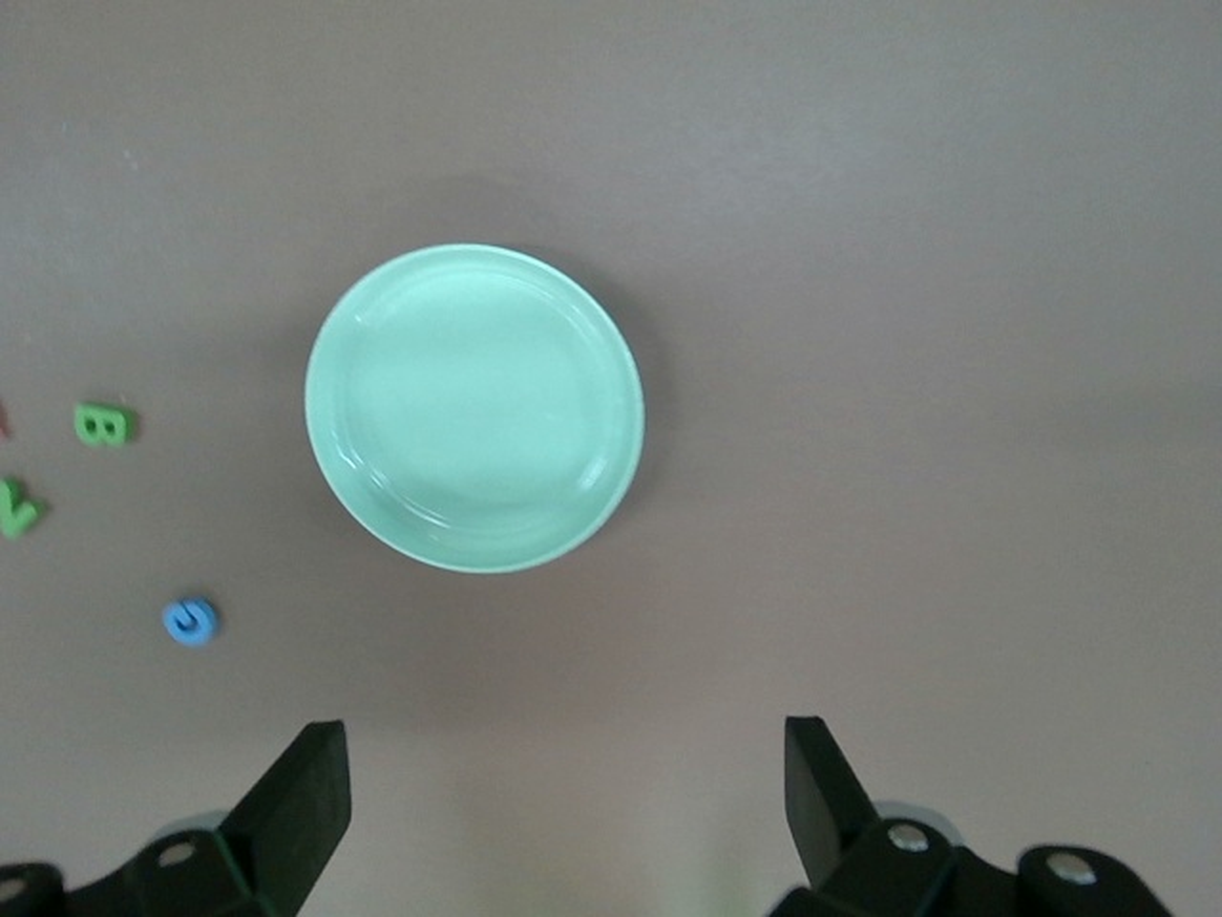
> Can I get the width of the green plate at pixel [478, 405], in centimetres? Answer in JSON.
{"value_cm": 19.8}
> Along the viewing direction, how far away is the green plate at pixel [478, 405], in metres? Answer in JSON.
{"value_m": 0.456}
